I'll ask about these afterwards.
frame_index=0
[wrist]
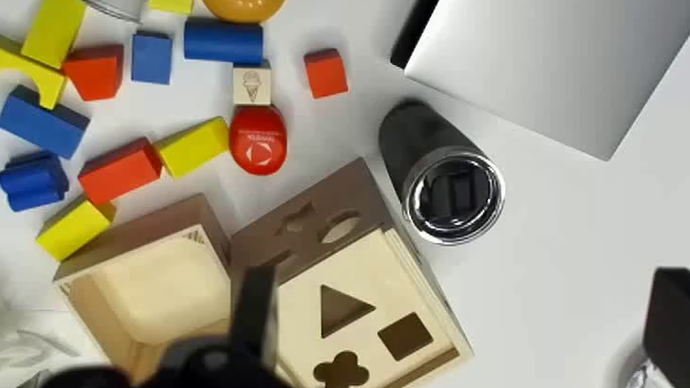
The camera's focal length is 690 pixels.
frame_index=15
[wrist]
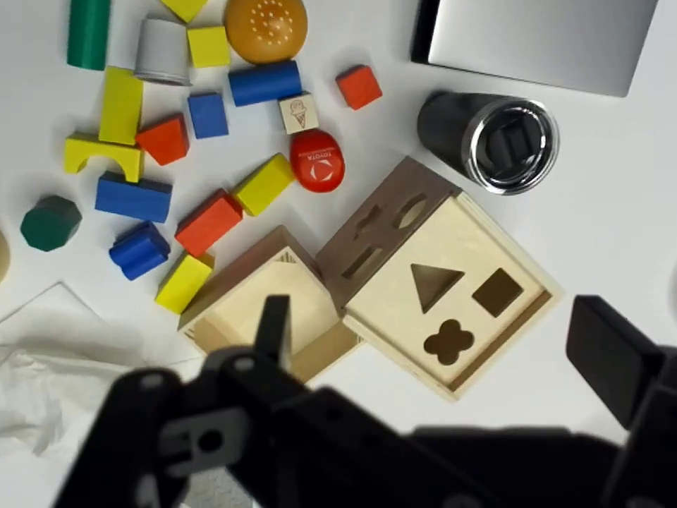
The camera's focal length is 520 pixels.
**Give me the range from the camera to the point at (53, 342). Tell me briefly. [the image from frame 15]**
Somewhere near 20.4 inches.

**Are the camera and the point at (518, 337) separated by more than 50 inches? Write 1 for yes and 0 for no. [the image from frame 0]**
0

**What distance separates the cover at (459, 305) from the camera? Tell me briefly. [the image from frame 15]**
17.6 inches or so.

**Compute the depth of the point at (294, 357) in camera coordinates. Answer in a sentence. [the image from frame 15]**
I'd estimate 21.6 inches.

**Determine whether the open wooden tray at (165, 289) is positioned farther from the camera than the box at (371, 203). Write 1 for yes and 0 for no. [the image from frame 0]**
1

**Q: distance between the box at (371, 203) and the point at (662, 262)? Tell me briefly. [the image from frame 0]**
Around 14.3 inches, point to point.

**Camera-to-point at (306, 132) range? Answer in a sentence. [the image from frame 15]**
The depth is 18.3 inches.

